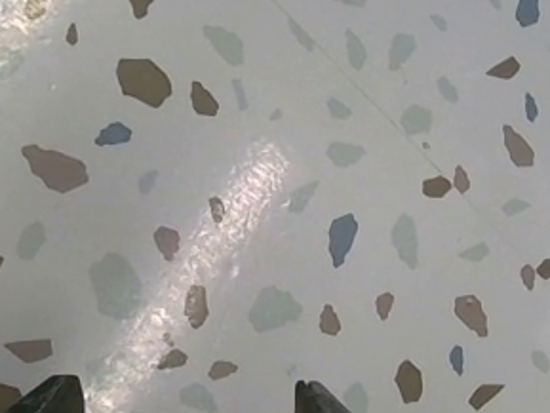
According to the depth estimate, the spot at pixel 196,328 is 240 millimetres from the camera.
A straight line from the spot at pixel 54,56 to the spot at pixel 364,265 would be 129 millimetres long.
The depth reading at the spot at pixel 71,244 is 223 millimetres.
